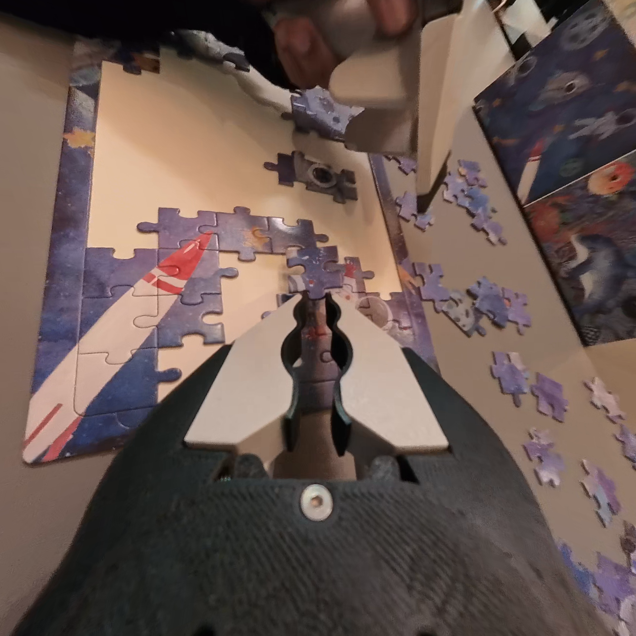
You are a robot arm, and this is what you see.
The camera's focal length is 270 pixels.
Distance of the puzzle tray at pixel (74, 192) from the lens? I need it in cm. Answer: Around 14.0cm.
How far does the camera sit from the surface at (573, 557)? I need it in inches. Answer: Somewhere near 6.9in.
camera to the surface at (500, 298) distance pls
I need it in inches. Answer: It's about 9.0in away.
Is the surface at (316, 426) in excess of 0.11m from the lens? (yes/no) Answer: yes
